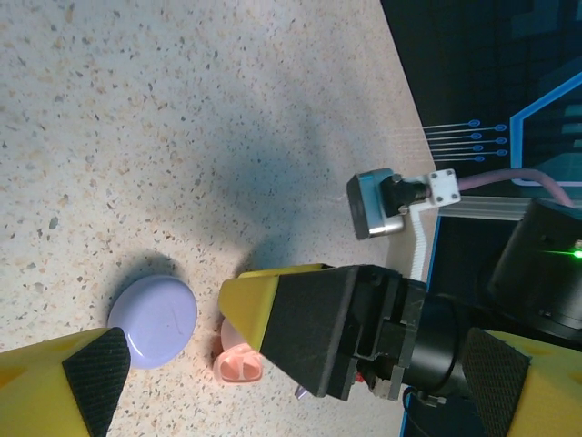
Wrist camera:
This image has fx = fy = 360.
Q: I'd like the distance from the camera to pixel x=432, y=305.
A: approx. 20.3 centimetres
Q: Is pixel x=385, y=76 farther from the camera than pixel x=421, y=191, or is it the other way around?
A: pixel x=385, y=76
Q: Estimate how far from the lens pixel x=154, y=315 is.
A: approx. 18.0 centimetres
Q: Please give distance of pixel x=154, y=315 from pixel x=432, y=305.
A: approx. 15.3 centimetres
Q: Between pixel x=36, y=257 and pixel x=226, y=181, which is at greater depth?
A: pixel x=226, y=181
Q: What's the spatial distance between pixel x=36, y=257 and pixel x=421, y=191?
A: approx. 19.6 centimetres
